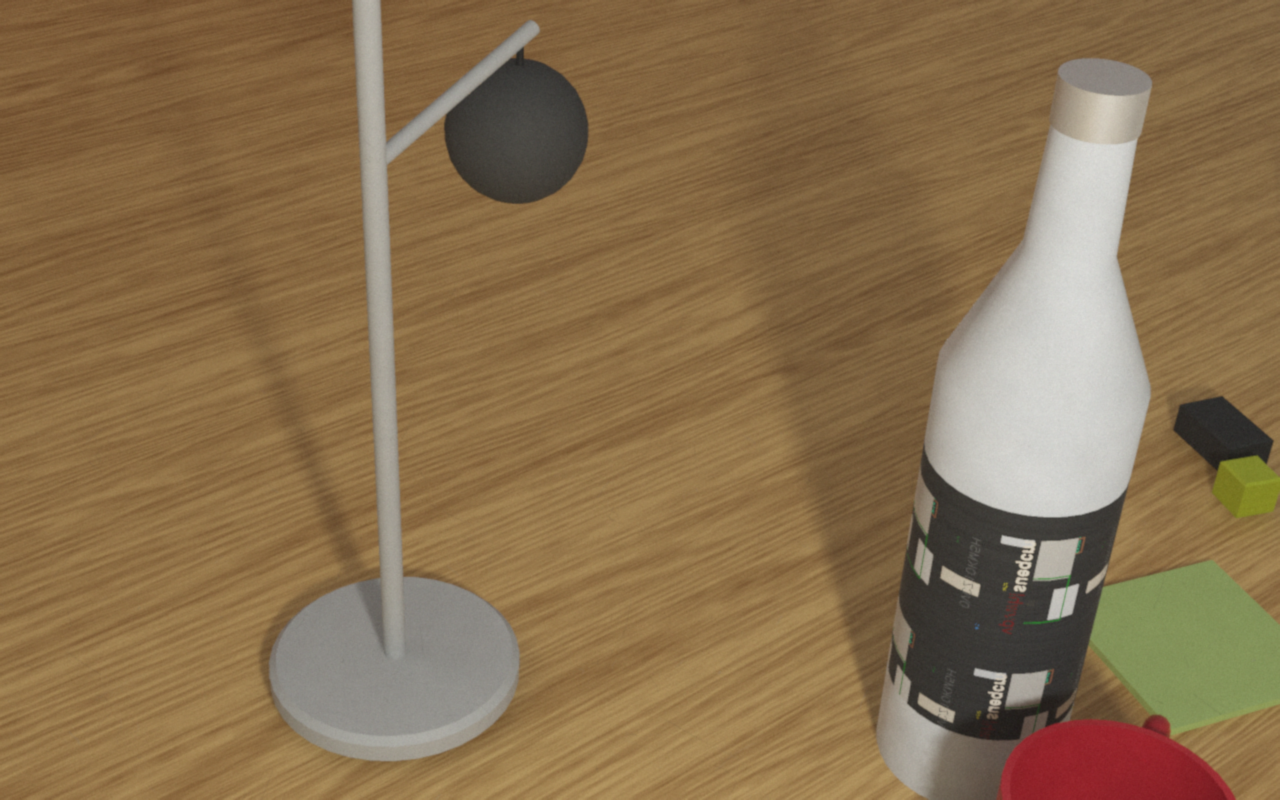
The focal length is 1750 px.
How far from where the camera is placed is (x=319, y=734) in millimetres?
709

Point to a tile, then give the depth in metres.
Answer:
(1189, 645), 0.788 metres

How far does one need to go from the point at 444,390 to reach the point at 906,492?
0.25 meters

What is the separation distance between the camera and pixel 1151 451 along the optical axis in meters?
0.92

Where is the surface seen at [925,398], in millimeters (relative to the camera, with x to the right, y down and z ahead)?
(156, -1, 953)

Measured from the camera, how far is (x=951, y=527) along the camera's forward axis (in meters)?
0.64

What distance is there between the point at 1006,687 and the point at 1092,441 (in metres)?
0.12

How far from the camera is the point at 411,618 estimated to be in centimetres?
76.4

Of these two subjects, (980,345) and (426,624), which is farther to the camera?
(426,624)

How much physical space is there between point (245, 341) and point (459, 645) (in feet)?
0.97

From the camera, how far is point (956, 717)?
68.0 cm

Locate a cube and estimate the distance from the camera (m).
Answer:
(1246,486), 0.863 m

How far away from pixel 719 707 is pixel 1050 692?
0.14 meters

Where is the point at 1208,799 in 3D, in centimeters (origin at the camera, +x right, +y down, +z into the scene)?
(20.0, 14.0, 61.5)

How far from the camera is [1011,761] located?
2.009ft

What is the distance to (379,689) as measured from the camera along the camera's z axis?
72.7 cm

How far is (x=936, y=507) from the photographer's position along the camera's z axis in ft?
2.12

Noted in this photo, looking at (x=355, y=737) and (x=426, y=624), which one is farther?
(x=426, y=624)

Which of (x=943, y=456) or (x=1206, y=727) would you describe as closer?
(x=943, y=456)
